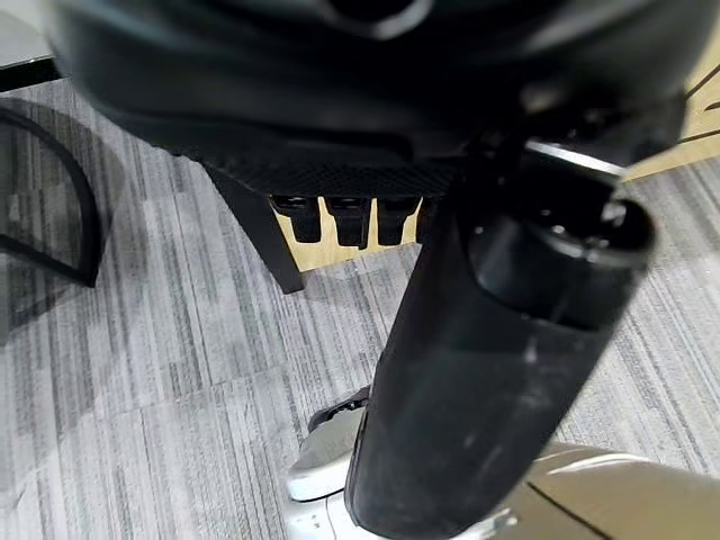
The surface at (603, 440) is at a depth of 24.0 inches.
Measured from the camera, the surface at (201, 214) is 27.3 inches away.
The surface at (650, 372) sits 25.5 inches from the camera.
